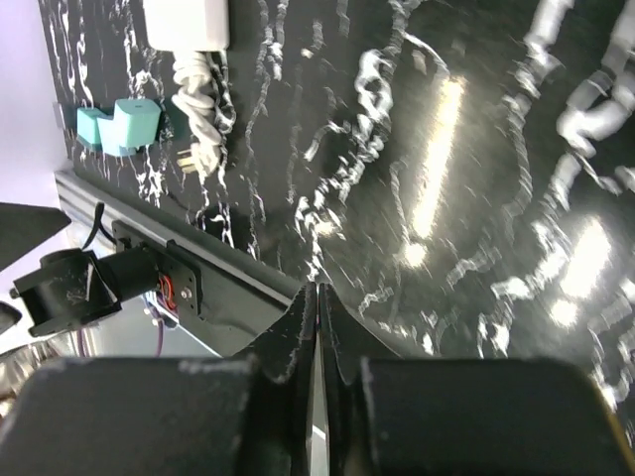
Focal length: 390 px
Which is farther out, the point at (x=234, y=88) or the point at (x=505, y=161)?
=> point at (x=234, y=88)
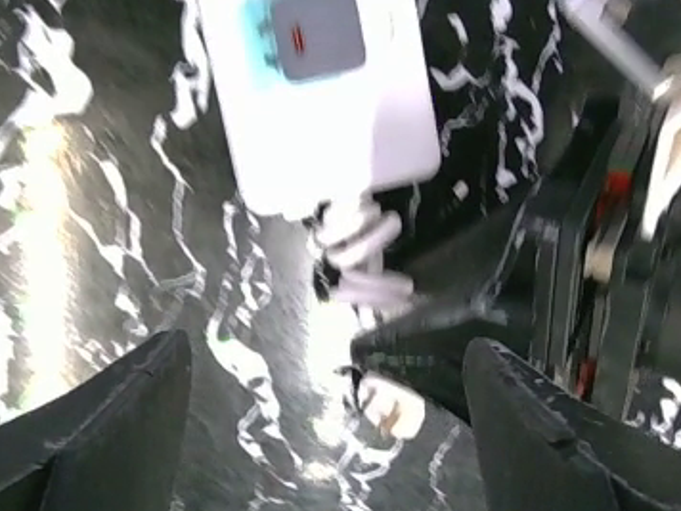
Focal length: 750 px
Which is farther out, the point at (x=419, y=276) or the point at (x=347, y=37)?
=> point at (x=419, y=276)
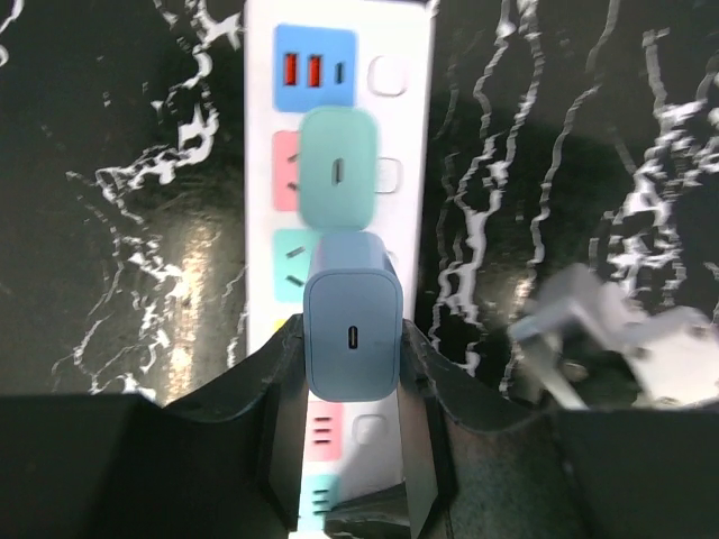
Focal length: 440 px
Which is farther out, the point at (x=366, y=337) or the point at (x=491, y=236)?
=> point at (x=491, y=236)
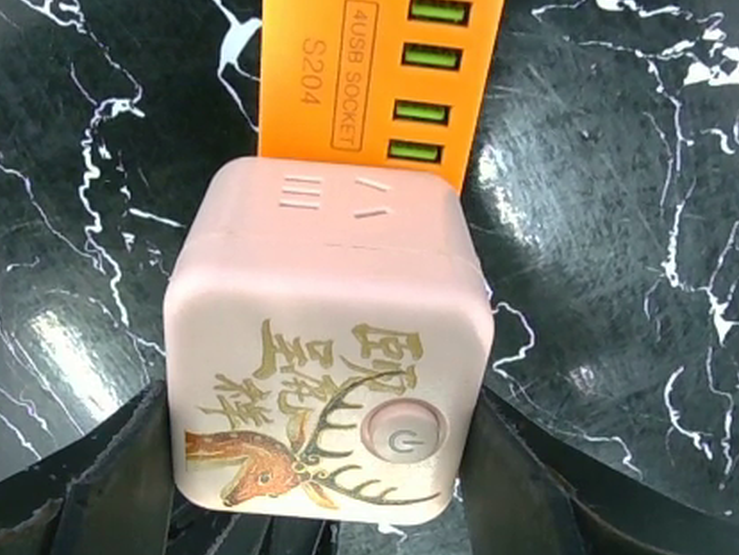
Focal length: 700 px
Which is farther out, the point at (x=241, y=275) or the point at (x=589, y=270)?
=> point at (x=589, y=270)
